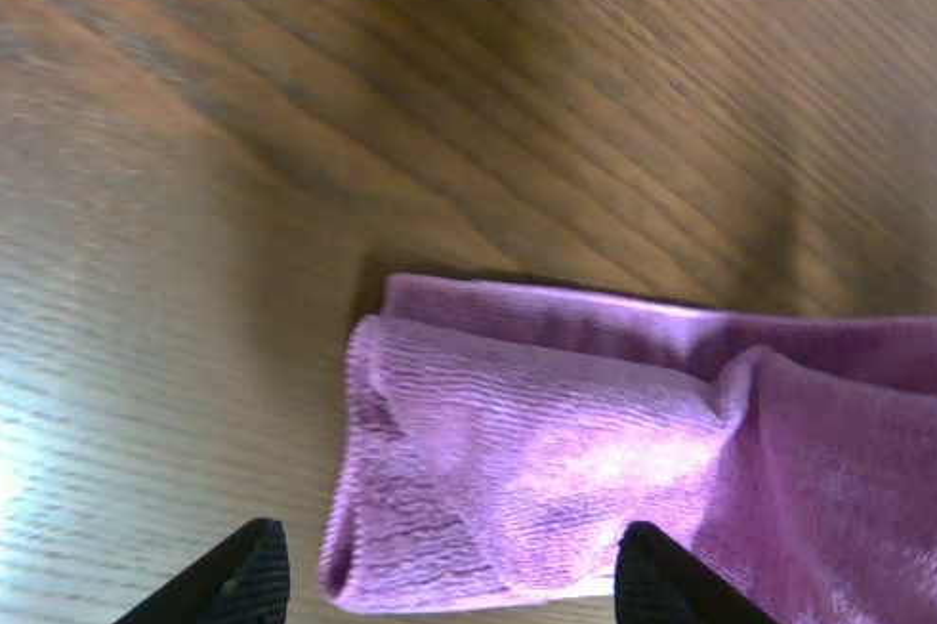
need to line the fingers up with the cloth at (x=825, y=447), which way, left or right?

right

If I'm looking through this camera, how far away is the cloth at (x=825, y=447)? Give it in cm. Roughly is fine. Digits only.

19

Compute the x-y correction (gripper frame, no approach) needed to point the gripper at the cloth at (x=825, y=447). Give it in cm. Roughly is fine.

right 11, down 4

